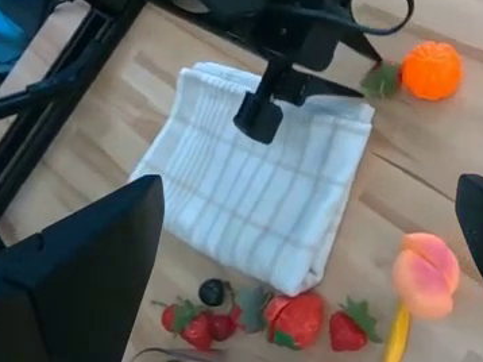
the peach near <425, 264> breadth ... 4.7 cm
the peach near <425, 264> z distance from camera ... 32.6 cm
